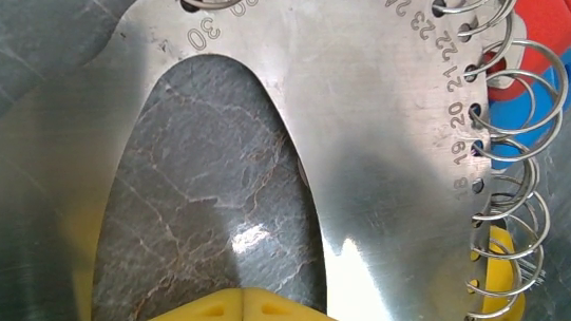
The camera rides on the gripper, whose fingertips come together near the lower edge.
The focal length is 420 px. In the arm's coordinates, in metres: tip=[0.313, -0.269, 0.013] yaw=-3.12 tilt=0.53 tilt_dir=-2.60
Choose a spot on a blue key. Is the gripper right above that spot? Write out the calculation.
Blue key: pixel (508, 114)
Where the gripper would land: (239, 306)
Offset right in the picture ≈ 0.075 m
Offset up in the picture ≈ 0.039 m
Picture right, in the arm's axes = (cos(yaw), sin(yaw)) = (cos(-3.12), sin(-3.12)) = (-1.000, -0.022)
Picture up, in the arm's axes = (-sin(yaw), cos(yaw)) = (0.022, -1.000)
Move = offset right × picture right + offset up × picture up = 0.075 × (-1.000, -0.022) + 0.039 × (0.022, -1.000) = (-0.074, -0.041) m
New position = tip + move = (0.313, -0.269) + (-0.074, -0.041) = (0.239, -0.310) m
Length of the move = √((-0.074)² + (-0.041)²) = 0.085 m
Lined up (within 0.02 m)? 0.085 ≥ 0.02, so no
